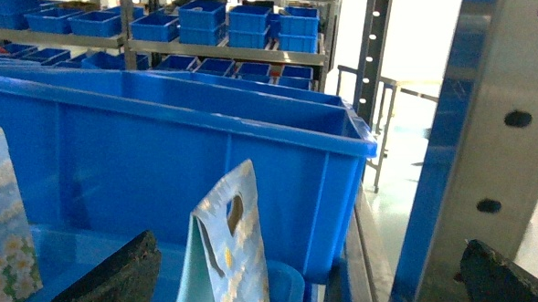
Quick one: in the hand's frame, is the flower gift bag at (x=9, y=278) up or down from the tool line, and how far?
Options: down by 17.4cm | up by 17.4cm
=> down by 17.4cm
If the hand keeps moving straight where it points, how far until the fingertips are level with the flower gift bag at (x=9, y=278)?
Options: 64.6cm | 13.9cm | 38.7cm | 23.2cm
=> 13.9cm
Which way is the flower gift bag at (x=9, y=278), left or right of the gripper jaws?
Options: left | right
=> left
